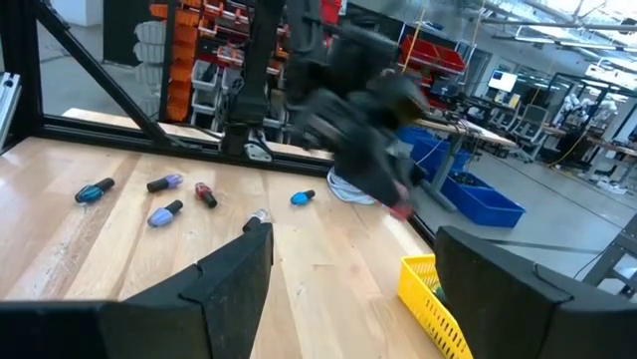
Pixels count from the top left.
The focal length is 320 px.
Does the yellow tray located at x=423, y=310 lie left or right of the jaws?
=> right
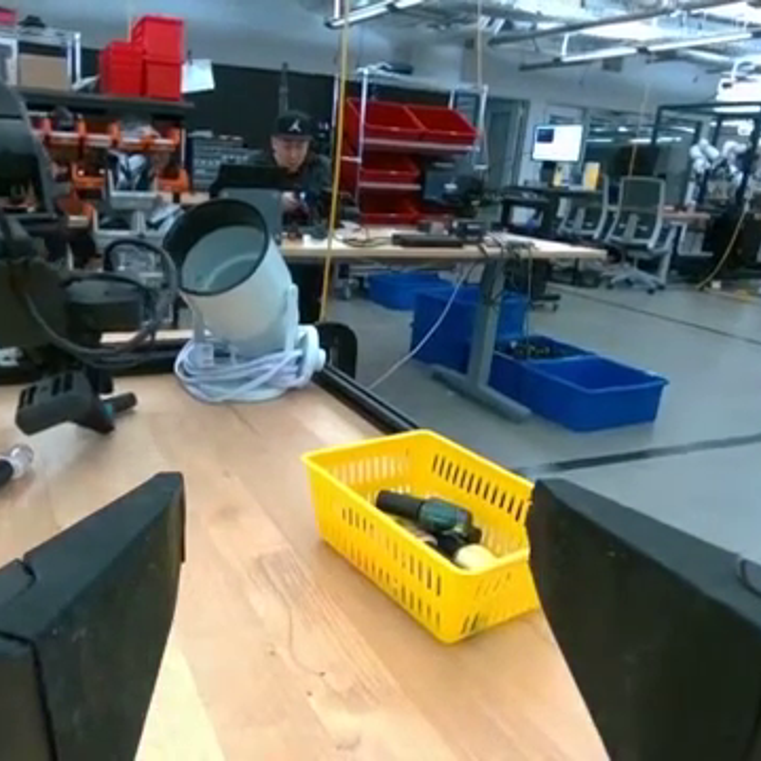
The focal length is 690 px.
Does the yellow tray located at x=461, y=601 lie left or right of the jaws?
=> right
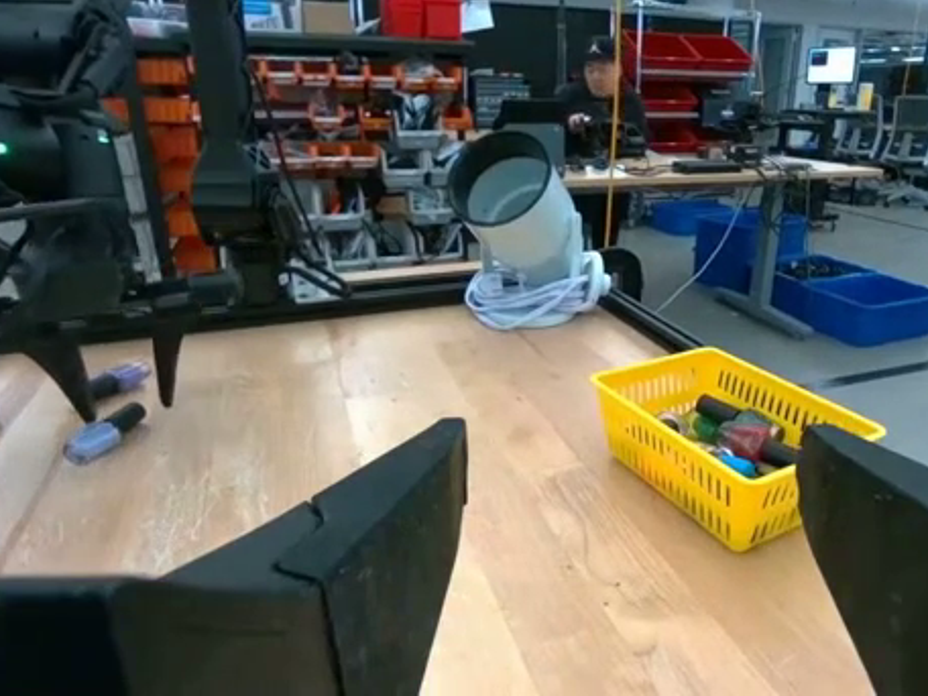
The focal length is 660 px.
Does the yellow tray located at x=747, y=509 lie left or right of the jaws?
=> right
